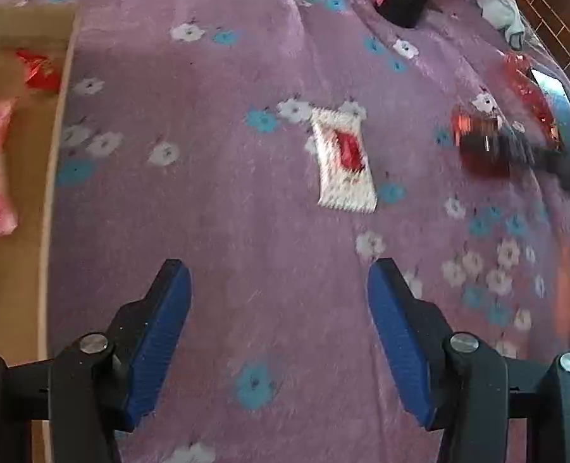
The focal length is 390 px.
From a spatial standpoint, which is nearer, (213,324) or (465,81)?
(213,324)

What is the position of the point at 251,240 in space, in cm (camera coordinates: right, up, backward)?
(-1.9, -0.5, -22.2)

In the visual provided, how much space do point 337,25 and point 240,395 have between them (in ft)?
1.086

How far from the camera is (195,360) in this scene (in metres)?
0.183

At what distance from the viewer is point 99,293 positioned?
0.594 feet

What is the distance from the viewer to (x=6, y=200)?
16.7cm

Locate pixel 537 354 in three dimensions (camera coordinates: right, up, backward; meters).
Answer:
(0.191, -0.103, -0.244)

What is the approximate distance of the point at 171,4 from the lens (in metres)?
0.290

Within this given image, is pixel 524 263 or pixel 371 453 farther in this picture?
pixel 524 263

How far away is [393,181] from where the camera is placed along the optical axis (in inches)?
10.84

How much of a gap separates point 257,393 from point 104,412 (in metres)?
0.127

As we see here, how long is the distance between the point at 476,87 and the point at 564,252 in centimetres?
21.8

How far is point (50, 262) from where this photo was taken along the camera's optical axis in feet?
0.584

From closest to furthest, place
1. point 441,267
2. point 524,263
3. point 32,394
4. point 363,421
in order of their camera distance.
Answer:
point 32,394 → point 363,421 → point 441,267 → point 524,263

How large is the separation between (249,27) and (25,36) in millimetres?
190

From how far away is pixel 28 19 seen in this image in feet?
0.662

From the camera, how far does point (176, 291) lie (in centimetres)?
11.1

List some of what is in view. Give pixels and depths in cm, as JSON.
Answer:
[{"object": "purple flowered tablecloth", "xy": [235, 106], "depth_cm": 26.2}, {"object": "red label", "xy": [343, 160], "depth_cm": 26.9}, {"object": "cardboard tray", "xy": [30, 173], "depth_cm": 18.8}]
